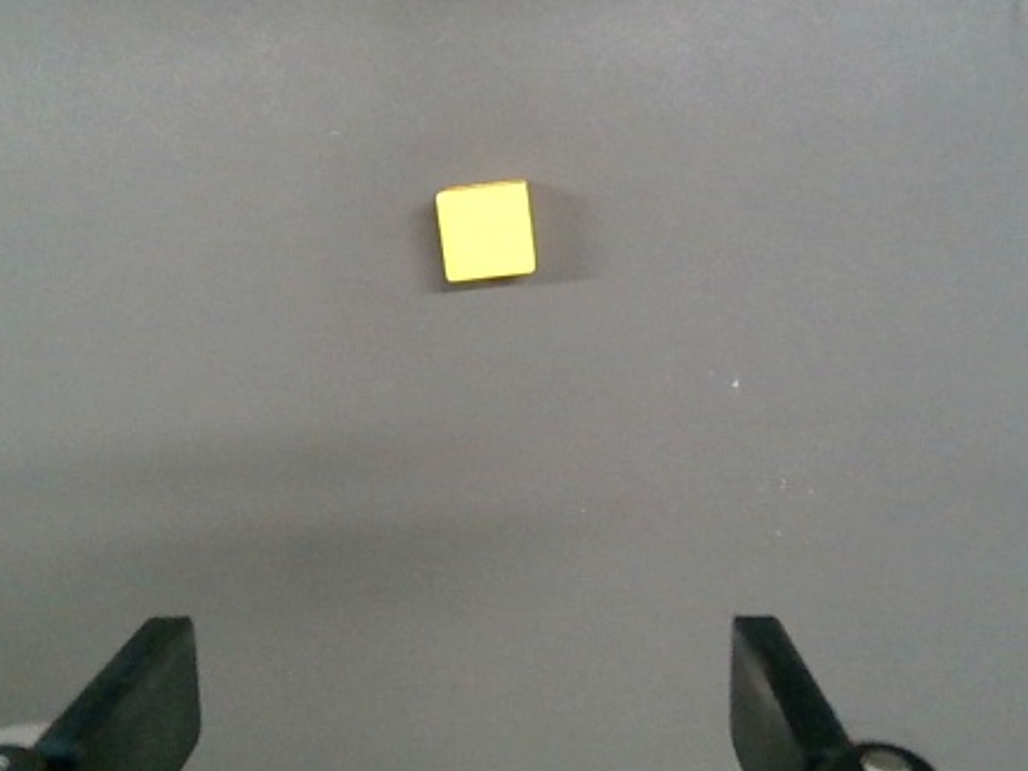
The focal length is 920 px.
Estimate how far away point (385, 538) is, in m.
0.594
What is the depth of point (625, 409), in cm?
57.4
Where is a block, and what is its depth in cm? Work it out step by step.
Position in the image: (482, 218)
Opposite edges: (480, 186), (491, 277)
Apparent size = sqrt((491 - 480)^2 + (277 - 186)^2) = 92 px
Physical size ≈ 5.2 cm
Distance = focal length * physical size / apparent size = 920 * 5.2 / 92 = 52.0 cm
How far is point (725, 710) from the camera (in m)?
0.611
